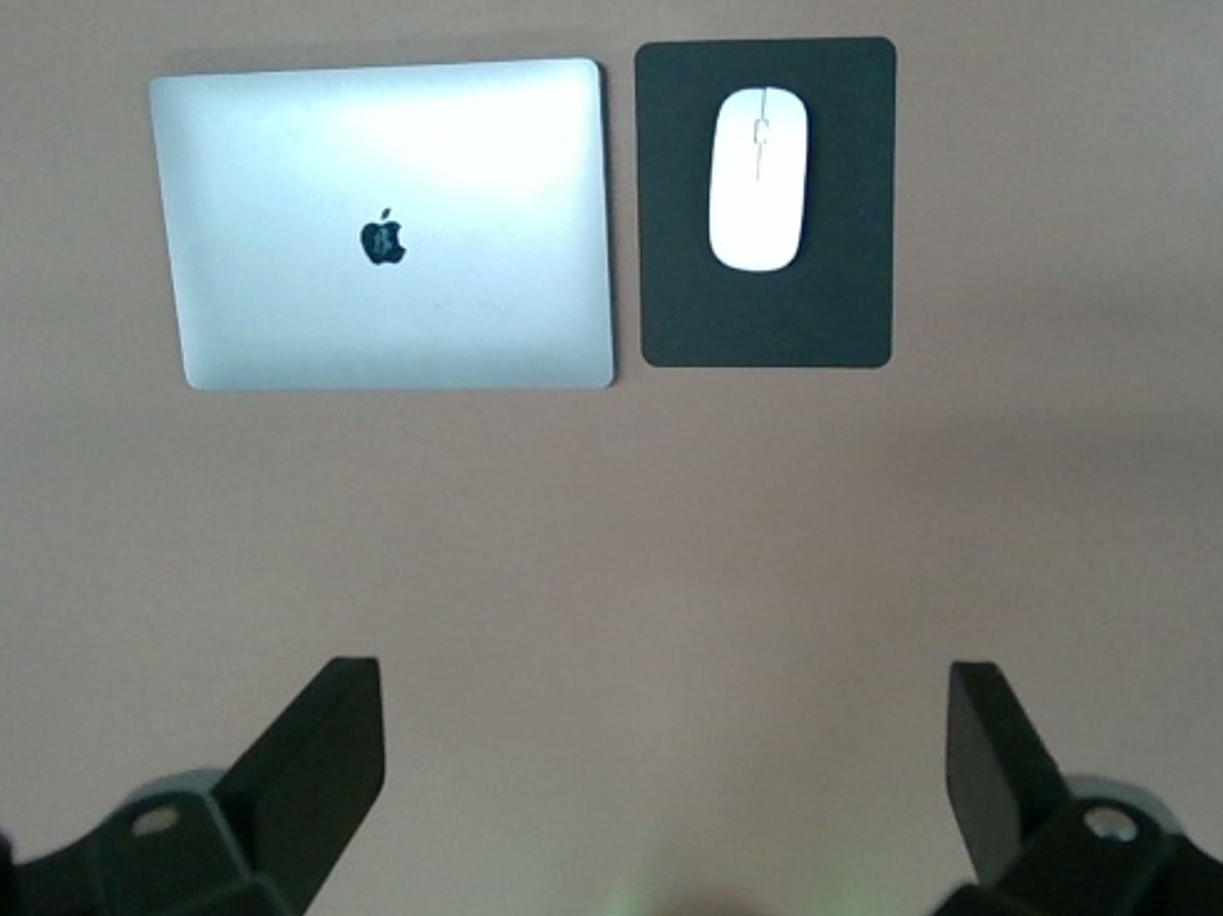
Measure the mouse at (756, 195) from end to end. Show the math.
Physical size ≈ 11.3 cm
Edge pixels: (753, 272), (762, 88)
Apparent size = √((762 − 753)² + (272 − 88)²) = 184 px
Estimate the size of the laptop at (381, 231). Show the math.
Physical size ≈ 30.2 cm
Edge pixels: (167, 241), (606, 222)
Apparent size = √((606 − 167)² + (241 − 222)²) = 439 px
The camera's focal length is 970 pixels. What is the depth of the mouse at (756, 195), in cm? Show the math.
Depth = focal length × physical size / apparent size = 970 × 11.3 / 184 = 59.6 cm
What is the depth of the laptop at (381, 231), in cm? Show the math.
Depth = focal length × physical size / apparent size = 970 × 30.2 / 439 = 66.7 cm
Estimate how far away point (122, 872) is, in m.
0.096
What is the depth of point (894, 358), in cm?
62.6
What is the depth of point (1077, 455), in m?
0.628
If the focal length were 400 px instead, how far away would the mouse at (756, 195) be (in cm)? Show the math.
Depth = focal length × physical size / apparent size = 400 × 11.3 / 184 = 24.6 cm
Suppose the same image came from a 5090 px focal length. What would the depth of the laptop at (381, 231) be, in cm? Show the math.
Depth = focal length × physical size / apparent size = 5090 × 30.2 / 439 = 350.2 cm
